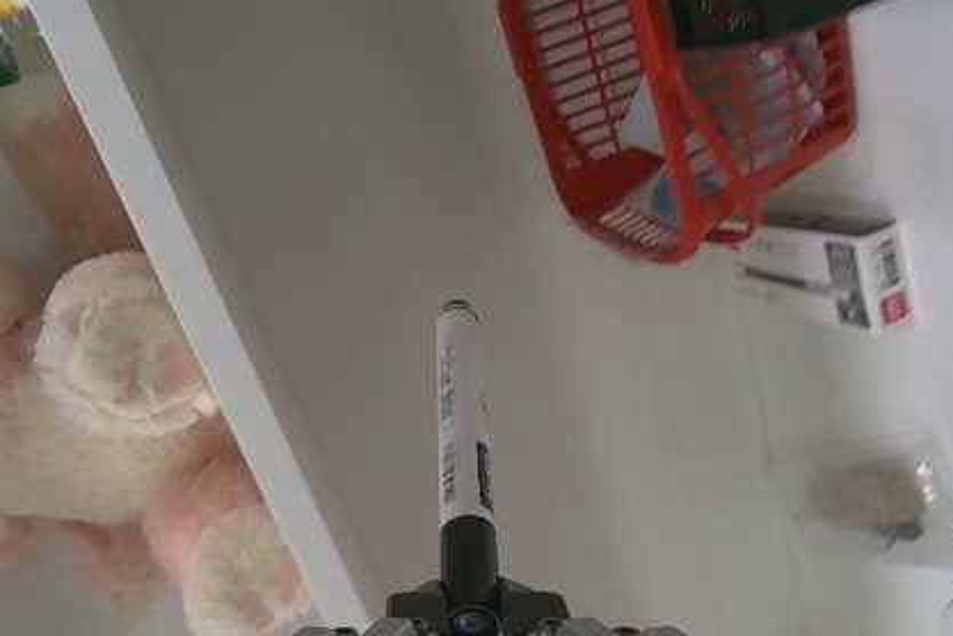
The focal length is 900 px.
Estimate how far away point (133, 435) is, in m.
0.370
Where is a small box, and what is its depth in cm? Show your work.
Location: (828, 266)
Endpoints: (825, 322), (829, 216)
Size in pixels = sqrt((829 - 825)^2 + (322 - 216)^2) = 106 px
Actual size ≈ 6.1 cm
Distance = focal length * actual size / size in pixels = 900 * 6.1 / 106 = 51.8 cm
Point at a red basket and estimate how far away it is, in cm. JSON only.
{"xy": [750, 113], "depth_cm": 42.7}
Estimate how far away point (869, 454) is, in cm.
56.7
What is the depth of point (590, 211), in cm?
56.7
